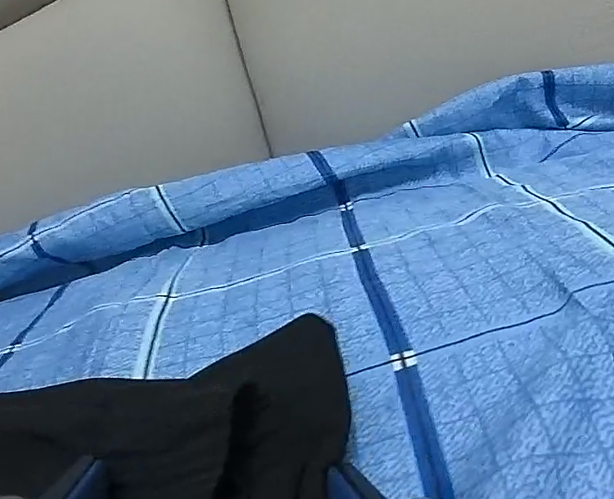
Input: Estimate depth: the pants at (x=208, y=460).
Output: About 14.7 centimetres
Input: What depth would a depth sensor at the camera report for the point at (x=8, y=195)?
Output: About 47.1 centimetres
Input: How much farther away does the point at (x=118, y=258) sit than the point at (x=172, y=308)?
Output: About 11.5 centimetres
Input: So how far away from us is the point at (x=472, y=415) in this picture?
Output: About 18.0 centimetres
